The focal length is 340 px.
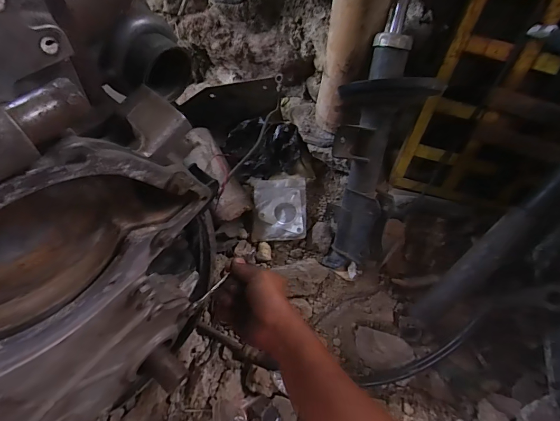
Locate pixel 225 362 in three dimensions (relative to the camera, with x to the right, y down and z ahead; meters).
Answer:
(-0.091, 0.253, 0.565)

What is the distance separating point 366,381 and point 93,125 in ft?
1.767

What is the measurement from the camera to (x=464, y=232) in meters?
0.672

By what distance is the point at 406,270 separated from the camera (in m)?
0.623

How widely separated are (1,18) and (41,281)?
0.493 feet

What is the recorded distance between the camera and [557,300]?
0.502 metres

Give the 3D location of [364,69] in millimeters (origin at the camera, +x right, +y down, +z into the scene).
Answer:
(143, -240, 576)

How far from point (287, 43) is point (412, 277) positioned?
547mm

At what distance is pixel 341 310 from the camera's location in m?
0.616

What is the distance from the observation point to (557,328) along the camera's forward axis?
0.510 meters

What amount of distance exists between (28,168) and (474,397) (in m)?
0.650

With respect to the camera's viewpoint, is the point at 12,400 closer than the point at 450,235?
Yes

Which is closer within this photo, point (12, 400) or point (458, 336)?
point (12, 400)

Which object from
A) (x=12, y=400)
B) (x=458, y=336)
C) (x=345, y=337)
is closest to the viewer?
(x=12, y=400)

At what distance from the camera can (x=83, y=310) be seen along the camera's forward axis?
0.229m

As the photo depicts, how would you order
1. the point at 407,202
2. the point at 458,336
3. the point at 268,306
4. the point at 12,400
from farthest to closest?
the point at 407,202 → the point at 458,336 → the point at 268,306 → the point at 12,400

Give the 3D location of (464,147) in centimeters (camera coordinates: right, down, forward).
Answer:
(34.6, -11.8, 63.5)

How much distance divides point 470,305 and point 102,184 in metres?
0.544

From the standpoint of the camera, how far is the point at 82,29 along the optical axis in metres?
0.197

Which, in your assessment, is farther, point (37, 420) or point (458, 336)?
point (458, 336)

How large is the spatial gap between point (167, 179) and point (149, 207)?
57 mm

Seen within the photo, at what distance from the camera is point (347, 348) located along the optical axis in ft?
1.905

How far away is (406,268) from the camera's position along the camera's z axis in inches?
24.58
